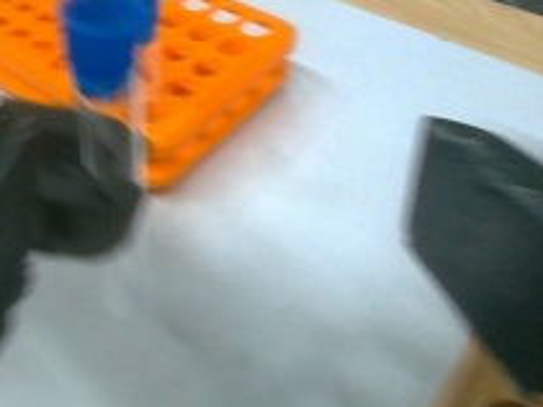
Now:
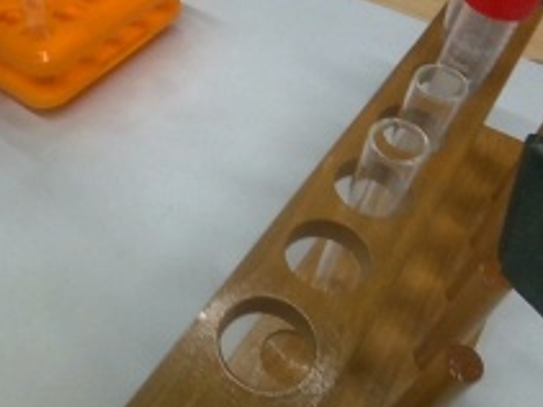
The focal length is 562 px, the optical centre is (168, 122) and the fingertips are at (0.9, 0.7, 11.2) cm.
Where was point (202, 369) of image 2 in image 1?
out of view
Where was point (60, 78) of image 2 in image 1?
[173, 157]
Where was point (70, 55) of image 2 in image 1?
[186, 136]
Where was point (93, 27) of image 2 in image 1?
[208, 103]
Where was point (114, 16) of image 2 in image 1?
[229, 90]
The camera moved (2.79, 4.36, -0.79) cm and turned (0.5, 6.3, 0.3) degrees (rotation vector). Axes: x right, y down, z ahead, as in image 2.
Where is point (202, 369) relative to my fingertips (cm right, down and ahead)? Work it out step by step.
Same point in image 1: out of view, so can't triangulate
Estimated depth ≈ 12.7 cm
Right of the camera = (x − centre x) × depth ÷ focal length = (202 − 168) × 12.7 ÷ 562 = 0.8 cm
Down from the camera = (y − centre y) × depth ÷ focal length = (369 − 122) × 12.7 ÷ 562 = 5.6 cm
Offset = (right, down, depth) − fingertips = (0.8, 5.6, 12.7) − (0.9, 0.7, 11.2) = (-0.1, 4.9, 1.5) cm
Would closing now pinch that exact spot? no
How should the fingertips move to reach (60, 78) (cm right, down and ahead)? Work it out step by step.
Same point in image 1: (173, 157)
Lens distortion: small
With the camera's turn undone = (173, 157) rotated by (-0.5, -6.3, -0.3) degrees = (111, 162)
Shift in y = 162 − 78 = 84 px
Pixels from centre = 162 − 122 = 40 px
Depth = (focal length × move down − pixels from centre × move ahead) ÷ shift = (562 × 4.36 − 40 × (-0.79)) ÷ 84 = (2450.32 − (-31.6)) ÷ 84 = 2481.92 ÷ 84 = 29.5 cm
Right of the camera = (x − centre x) × depth ÷ focal length = (60 − 168) × 29.5 ÷ 562 = -5.7 cm
Down from the camera = (y − centre y) × depth ÷ focal length = (78 − 122) × 29.5 ÷ 562 = -2.3 cm
Offset = (right, down, depth) − fingertips = (-5.7, -2.3, 29.5) − (0.9, 0.7, 11.2) = (-6.6, -3.0, 18.3) cm
Would closing now pinch that exact spot? no
